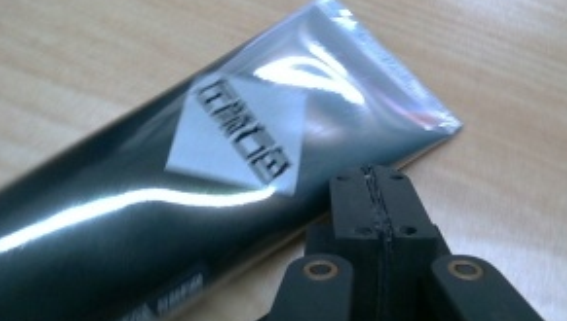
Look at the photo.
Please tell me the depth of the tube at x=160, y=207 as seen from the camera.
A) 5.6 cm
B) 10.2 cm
B

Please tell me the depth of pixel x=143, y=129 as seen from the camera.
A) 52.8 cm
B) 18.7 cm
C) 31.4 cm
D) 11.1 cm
D

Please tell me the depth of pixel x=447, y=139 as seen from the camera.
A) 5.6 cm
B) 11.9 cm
B

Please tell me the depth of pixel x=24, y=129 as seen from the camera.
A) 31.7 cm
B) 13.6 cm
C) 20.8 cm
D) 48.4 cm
B

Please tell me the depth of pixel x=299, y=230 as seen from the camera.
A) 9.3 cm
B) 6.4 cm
A

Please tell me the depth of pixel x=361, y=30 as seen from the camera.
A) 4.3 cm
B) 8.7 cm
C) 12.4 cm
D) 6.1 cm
C

